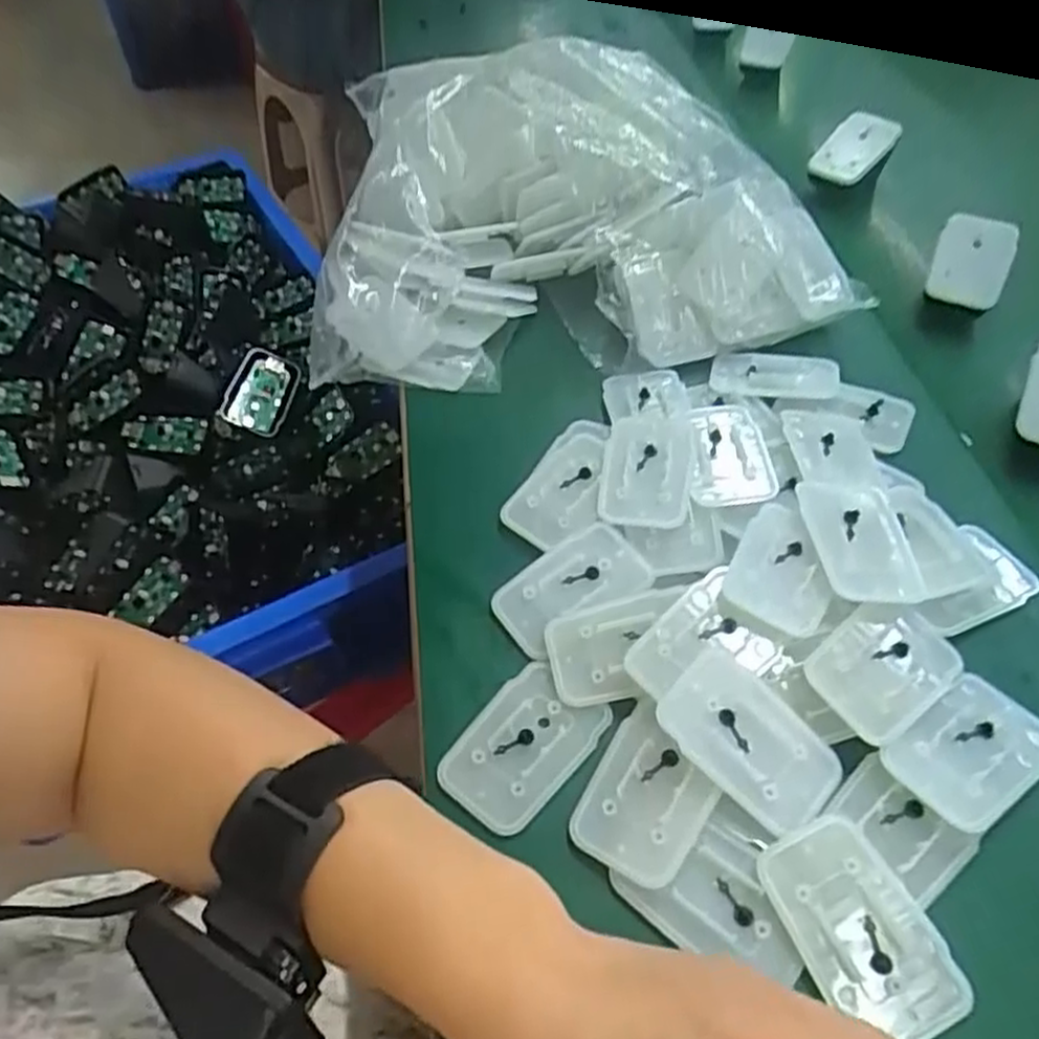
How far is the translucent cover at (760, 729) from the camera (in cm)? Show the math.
Edges: (679, 677), (822, 810)
Physical size ≈ 7.5 cm
Size in the image = √((822 − 679)² + (810 − 677)²) = 195 px
Focal length ≈ 790 px
Depth = focal length × physical size ÷ size in the image = 790 × 7.5 ÷ 195 = 30.4 cm
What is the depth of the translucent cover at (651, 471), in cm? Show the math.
Edges: (647, 414), (647, 528)
Physical size ≈ 5.6 cm
Size in the image = 528 − 414 = 114 px
Depth = focal length × physical size ÷ size in the image = 790 × 5.6 ÷ 114 = 38.8 cm
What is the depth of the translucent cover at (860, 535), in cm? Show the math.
Edges: (797, 484), (924, 598)
Physical size ≈ 7.5 cm
Size in the image = √((924 − 797)² + (598 − 484)²) = 171 px
Depth = focal length × physical size ÷ size in the image = 790 × 7.5 ÷ 171 = 34.6 cm
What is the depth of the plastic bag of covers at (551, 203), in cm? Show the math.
Edges: (308, 377), (876, 299)
Physical size ≈ 34.9 cm
Size in the image = √((876 − 308)² + (377 − 299)²) = 573 px
Depth = focal length × physical size ÷ size in the image = 790 × 34.9 ÷ 573 = 48.1 cm
